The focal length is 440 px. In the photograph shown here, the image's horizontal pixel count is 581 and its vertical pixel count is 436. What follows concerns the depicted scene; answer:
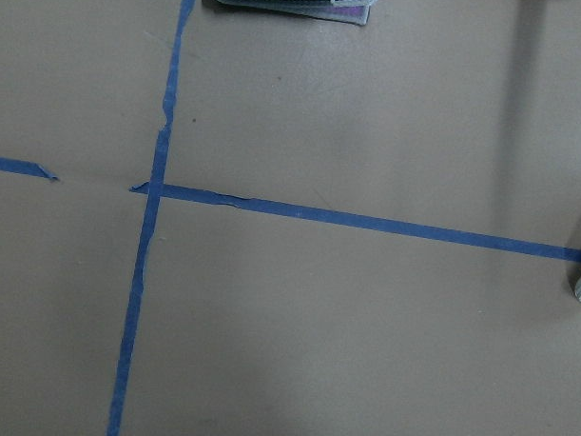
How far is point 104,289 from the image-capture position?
13.21 inches

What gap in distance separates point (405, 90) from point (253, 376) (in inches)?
10.02

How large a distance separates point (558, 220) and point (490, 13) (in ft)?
0.578

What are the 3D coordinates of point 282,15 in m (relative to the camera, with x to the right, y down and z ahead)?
(-0.006, -0.159, 0.345)

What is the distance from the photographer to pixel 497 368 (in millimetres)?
353

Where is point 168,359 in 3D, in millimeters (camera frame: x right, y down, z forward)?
(-93, 108, 338)

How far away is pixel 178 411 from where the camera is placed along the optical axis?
0.338m

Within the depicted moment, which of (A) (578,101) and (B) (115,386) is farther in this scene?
(A) (578,101)

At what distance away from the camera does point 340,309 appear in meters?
0.346

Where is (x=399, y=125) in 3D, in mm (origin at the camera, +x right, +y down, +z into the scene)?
(87, -74, 350)

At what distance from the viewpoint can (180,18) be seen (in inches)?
13.39

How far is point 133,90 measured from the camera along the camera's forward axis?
1.107 ft

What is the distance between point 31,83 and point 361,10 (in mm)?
261

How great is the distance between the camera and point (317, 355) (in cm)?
34.5

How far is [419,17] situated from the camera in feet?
1.152

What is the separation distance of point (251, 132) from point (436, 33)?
0.555 feet

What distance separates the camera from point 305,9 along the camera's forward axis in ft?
1.121

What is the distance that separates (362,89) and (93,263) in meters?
0.248

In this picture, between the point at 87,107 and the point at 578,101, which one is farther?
the point at 578,101

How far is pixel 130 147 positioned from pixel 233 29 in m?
0.121
